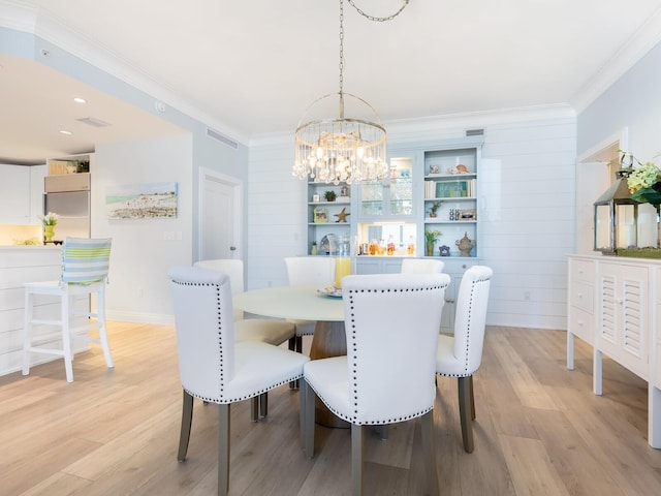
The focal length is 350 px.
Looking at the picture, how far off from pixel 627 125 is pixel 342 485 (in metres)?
3.56

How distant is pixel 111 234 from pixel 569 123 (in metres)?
5.88

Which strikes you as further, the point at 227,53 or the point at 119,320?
the point at 119,320

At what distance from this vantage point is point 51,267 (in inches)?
122

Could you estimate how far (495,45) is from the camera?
2.92m

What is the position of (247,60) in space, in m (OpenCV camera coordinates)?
(-0.74, -1.68, 3.17)

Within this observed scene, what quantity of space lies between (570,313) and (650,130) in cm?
152

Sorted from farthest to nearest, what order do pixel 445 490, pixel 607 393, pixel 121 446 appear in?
pixel 607 393 → pixel 121 446 → pixel 445 490

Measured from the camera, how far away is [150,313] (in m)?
4.49

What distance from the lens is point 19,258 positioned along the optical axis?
9.30ft

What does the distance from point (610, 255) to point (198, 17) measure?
10.8 ft

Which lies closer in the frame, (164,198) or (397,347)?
(397,347)

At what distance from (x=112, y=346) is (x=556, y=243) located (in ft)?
16.2

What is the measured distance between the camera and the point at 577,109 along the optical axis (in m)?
3.99

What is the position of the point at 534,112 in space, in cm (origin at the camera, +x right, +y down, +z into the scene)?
(241, -161, 418)

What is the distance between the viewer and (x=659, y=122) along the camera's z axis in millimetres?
2584

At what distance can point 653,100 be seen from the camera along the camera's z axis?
268 cm

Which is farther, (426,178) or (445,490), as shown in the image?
(426,178)

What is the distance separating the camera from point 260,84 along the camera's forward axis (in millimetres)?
3631

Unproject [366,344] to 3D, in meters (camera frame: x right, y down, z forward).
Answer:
(0.12, 0.33, 1.19)

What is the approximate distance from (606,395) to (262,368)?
2.32m

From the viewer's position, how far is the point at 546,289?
4199mm

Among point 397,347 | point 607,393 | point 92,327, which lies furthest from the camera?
point 92,327
